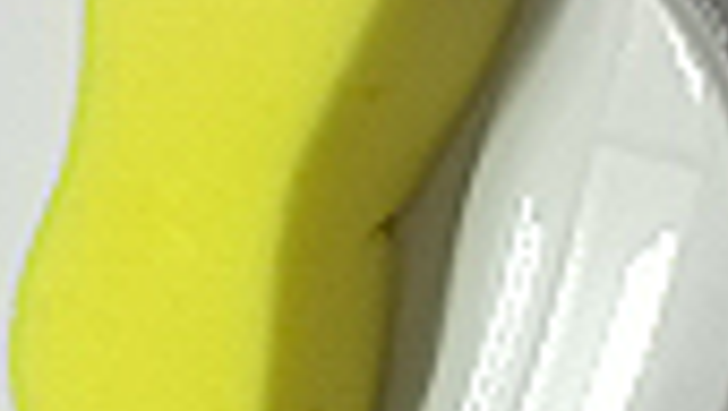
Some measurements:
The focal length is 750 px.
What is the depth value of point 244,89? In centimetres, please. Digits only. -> 19.6
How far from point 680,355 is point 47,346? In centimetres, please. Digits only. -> 19.6
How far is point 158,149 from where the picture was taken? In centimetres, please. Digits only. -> 21.4
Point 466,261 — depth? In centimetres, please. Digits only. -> 22.1
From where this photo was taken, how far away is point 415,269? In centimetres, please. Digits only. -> 23.0
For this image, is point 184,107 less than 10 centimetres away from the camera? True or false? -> false
